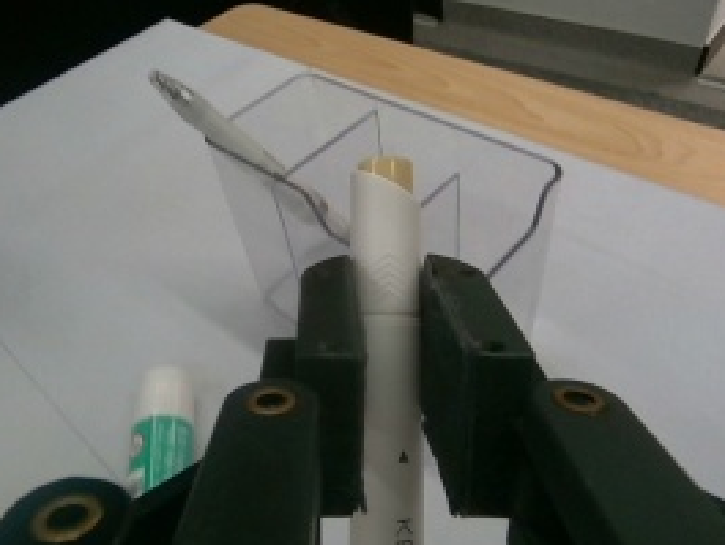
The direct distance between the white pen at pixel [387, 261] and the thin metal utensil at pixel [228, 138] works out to 16 cm.
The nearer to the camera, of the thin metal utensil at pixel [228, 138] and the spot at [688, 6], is the thin metal utensil at pixel [228, 138].
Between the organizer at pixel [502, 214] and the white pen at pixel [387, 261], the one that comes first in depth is the white pen.
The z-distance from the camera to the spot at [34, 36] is 87 cm.
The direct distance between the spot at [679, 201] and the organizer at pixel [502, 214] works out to 15 cm.
